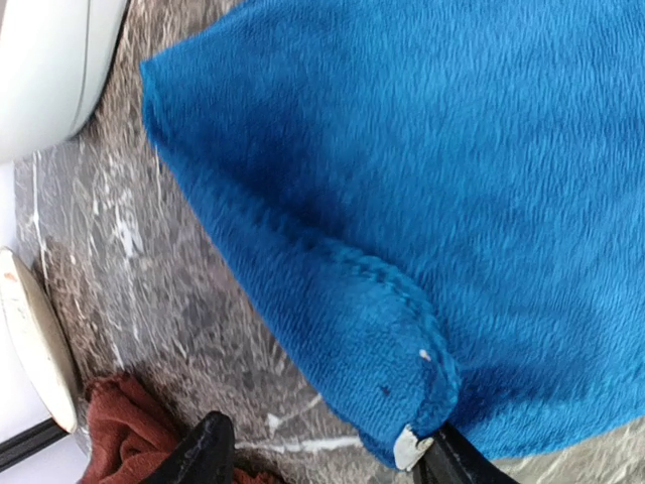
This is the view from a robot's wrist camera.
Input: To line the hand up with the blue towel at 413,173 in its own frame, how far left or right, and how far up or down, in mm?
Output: right 23 / up 69
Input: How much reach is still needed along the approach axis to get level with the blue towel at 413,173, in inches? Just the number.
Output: 0.9
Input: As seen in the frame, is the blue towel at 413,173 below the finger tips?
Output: no
